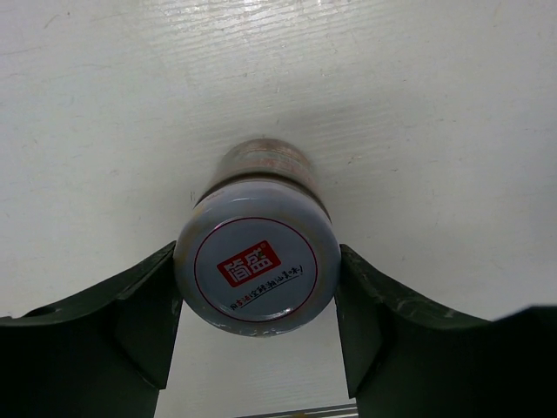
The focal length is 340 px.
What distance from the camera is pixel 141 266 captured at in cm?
11.0

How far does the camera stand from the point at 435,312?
0.248ft

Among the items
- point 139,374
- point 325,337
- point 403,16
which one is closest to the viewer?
point 139,374

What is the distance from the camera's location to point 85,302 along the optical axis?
8.1cm

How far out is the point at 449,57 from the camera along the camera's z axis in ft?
0.594

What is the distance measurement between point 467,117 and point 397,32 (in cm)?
6.3

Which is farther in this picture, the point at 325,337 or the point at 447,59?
the point at 325,337

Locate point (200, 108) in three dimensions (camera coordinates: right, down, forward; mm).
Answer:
(-40, -59, 192)

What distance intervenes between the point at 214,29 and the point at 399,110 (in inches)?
4.33

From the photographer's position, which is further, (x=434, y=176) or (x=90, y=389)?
(x=434, y=176)

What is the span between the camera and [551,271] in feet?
0.759

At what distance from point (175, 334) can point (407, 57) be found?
0.177 metres

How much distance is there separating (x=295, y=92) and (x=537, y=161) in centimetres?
15.1

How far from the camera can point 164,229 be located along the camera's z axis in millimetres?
222

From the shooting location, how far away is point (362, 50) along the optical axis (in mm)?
180

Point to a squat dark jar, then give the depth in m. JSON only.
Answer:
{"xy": [257, 266], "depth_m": 0.121}

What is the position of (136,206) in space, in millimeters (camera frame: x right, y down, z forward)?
(-86, -3, 216)

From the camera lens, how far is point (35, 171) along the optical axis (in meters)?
0.208
